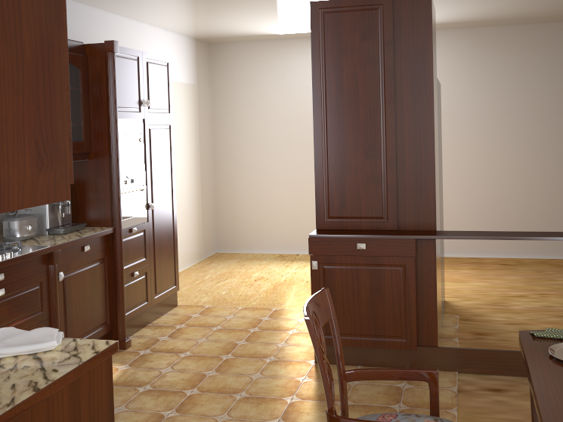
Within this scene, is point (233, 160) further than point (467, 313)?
Yes

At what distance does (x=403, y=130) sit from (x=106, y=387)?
2.52m

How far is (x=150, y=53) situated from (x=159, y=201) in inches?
44.3

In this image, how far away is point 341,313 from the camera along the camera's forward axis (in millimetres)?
3998

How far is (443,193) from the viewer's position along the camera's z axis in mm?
7212

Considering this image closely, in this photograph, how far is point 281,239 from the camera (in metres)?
7.76

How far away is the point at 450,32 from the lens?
6.97m

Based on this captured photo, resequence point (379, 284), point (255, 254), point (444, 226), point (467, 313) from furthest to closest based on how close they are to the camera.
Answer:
point (255, 254) → point (444, 226) → point (467, 313) → point (379, 284)

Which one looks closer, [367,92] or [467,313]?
[367,92]

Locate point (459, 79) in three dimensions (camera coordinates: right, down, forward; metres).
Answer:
(1.90, -1.40, 7.01)

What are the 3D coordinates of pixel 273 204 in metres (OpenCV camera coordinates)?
(-0.09, -0.07, 7.73)

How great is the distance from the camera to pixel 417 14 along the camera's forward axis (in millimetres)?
3840

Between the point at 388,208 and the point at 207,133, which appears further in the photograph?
the point at 207,133

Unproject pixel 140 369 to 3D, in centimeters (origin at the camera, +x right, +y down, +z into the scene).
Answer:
(-85, 95, 415)

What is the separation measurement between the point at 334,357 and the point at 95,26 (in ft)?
10.5

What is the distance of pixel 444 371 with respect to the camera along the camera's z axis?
12.9 ft

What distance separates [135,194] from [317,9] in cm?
187

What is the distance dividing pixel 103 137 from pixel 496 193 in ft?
14.4

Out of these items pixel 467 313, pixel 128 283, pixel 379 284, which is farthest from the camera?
pixel 467 313

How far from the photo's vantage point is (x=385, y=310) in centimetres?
393

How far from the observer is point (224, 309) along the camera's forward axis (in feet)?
17.7

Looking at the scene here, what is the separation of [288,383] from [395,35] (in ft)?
6.91

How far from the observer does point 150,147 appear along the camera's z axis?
5003 mm
